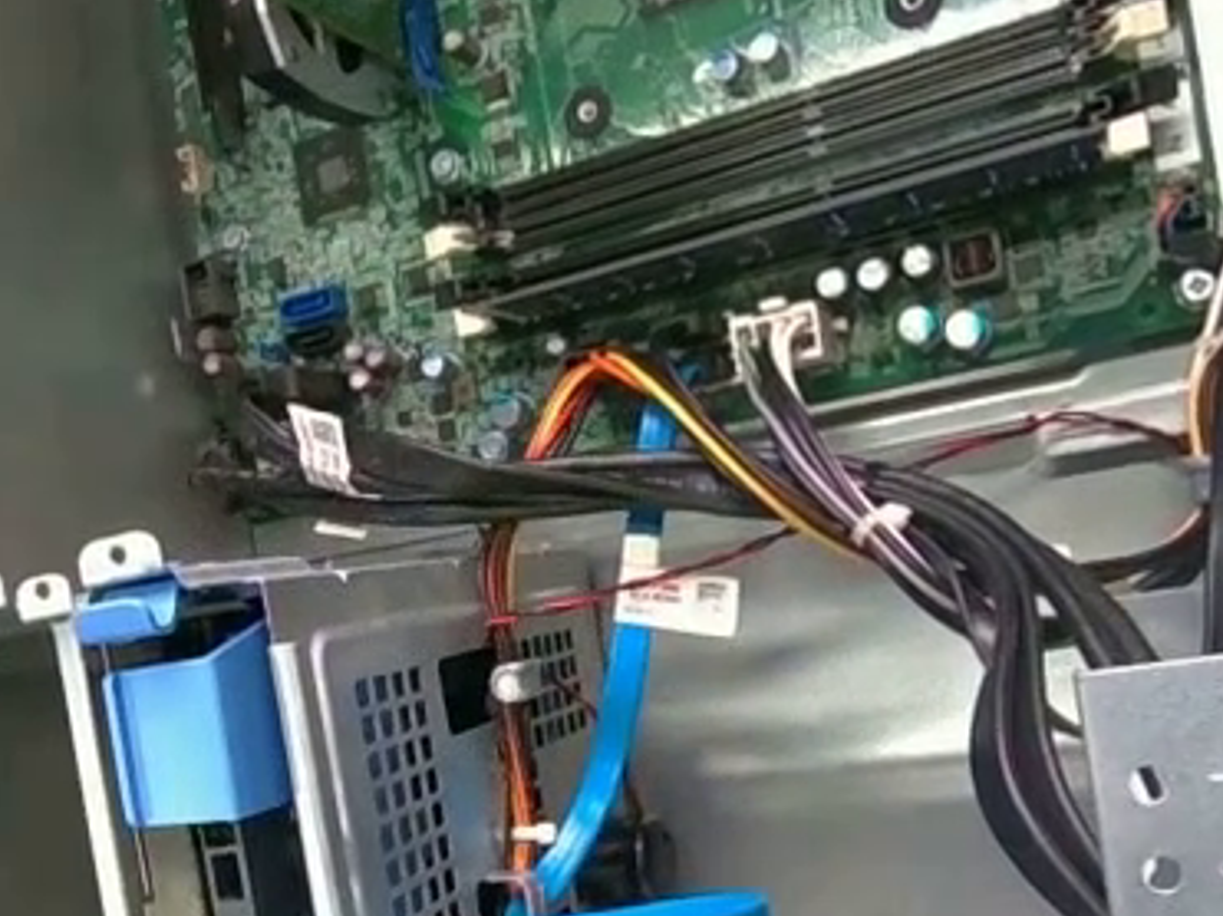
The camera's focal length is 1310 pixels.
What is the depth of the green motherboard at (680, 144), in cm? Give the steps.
Real size: about 25.0 cm
Endpoints: (182, 144), (1201, 144)
Size in the image = 1201 - 182 = 1019 px
Depth = focal length * real size / size in the image = 1310 * 25.0 / 1019 = 32.1 cm
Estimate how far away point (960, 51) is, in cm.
26.7
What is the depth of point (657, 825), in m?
0.320
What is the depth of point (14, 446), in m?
0.286
